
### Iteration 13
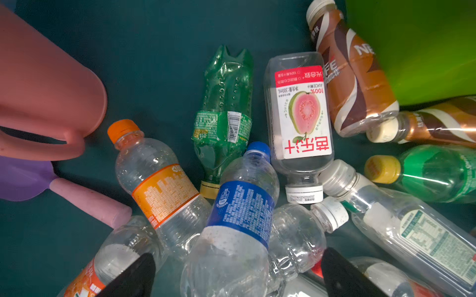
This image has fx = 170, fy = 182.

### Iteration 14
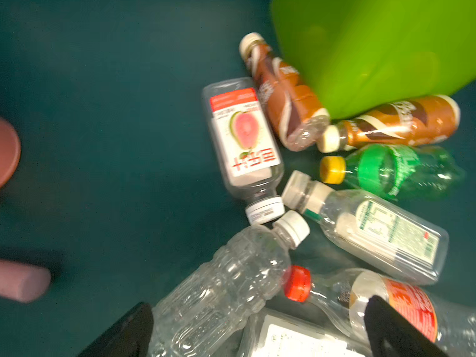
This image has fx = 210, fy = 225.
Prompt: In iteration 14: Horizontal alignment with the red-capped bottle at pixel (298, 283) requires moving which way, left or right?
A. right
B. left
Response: A.

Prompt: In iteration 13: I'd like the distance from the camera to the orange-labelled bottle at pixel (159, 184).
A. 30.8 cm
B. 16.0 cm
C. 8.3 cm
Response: B.

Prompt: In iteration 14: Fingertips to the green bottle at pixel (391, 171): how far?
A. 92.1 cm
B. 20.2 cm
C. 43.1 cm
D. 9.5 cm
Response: B.

